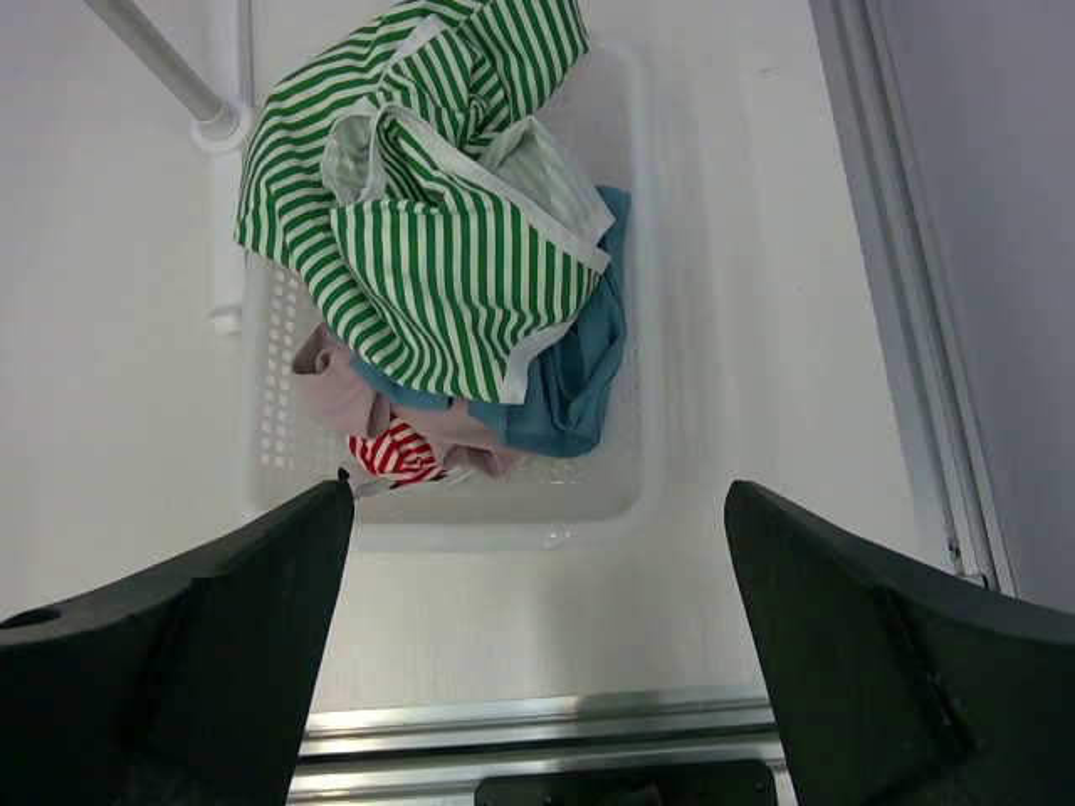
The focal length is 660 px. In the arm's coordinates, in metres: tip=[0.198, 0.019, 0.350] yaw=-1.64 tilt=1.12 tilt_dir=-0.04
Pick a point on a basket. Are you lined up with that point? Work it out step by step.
Basket: pixel (555, 502)
Going straight down, the gripper lands at: (574, 543)
Offset right in the picture ≈ -0.016 m
Offset up in the picture ≈ 0.034 m
Picture right, in the arm's axes = (cos(yaw), sin(yaw)) = (cos(-1.64), sin(-1.64)) = (-0.069, -0.998)
Picture up, in the arm's axes = (-sin(yaw), cos(yaw)) = (0.998, -0.069)
Move = offset right × picture right + offset up × picture up = -0.016 × (-0.069, -0.998) + 0.034 × (0.998, -0.069) = (0.035, 0.014) m
Target = tip + move = (0.198, 0.019) + (0.035, 0.014) = (0.233, 0.033) m
Distance to move = √(0.035² + 0.014²) = 0.038 m
Lined up (within 0.02 m)? 0.038 ≥ 0.02, so no
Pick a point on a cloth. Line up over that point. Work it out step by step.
Cloth: pixel (400, 251)
Going straight down, the gripper lands at: (574, 543)
Offset right in the picture ≈ -0.088 m
Offset up in the picture ≈ 0.153 m
Picture right, in the arm's axes = (cos(yaw), sin(yaw)) = (cos(-1.64), sin(-1.64)) = (-0.069, -0.998)
Picture up, in the arm's axes = (-sin(yaw), cos(yaw)) = (0.998, -0.069)
Move = offset right × picture right + offset up × picture up = -0.088 × (-0.069, -0.998) + 0.153 × (0.998, -0.069) = (0.159, 0.077) m
Target = tip + move = (0.198, 0.019) + (0.159, 0.077) = (0.357, 0.096) m
Distance to move = √(0.159² + 0.077²) = 0.177 m
Lined up already (within 0.02 m)? 0.177 ≥ 0.02, so no
